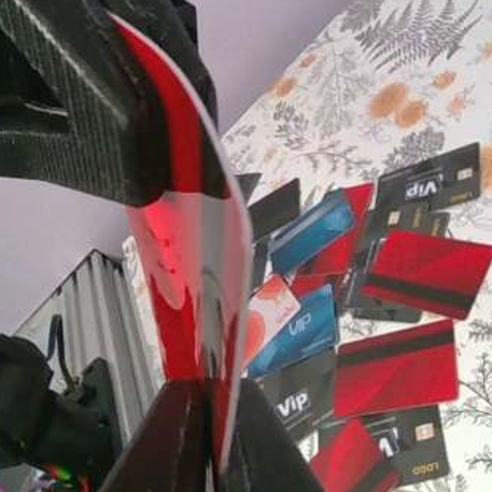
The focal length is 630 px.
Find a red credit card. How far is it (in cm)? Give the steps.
Pixel: (398, 367)
Edge pixels: (388, 335), (399, 408)
Apparent span = sqrt((399 - 388)^2 + (408 - 335)^2) = 74 px
Actual span ≈ 4.8 cm
Depth = focal length * actual span / apparent span = 630 * 4.8 / 74 = 40.9 cm
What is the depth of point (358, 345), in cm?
43.1
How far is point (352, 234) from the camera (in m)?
0.501
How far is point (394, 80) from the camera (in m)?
0.586
